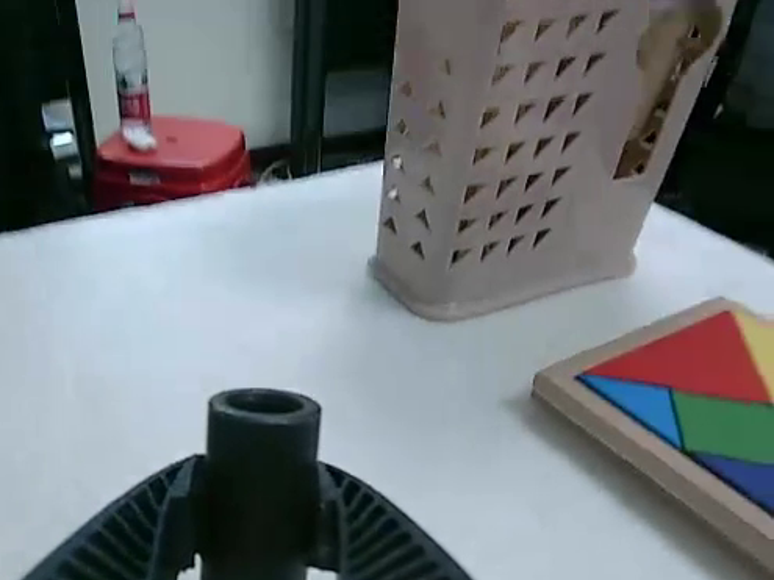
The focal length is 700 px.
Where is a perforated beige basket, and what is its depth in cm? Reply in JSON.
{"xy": [533, 141], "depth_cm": 30.0}
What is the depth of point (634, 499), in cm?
25.8
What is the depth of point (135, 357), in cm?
32.4
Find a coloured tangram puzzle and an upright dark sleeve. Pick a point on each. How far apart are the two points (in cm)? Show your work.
Coloured tangram puzzle: at (698, 413), depth ≈ 27.1 cm
Upright dark sleeve: at (261, 501), depth ≈ 11.9 cm
Offset in the image plane ≈ 16.1 cm
Depth offset = 27.1 - 11.9 = 15.2 cm
Total distance = sqrt(offset in the image plane^2 + depth offset^2) = sqrt(16.1^2 + 15.2^2) = 22.1 cm
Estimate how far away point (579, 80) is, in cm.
28.9
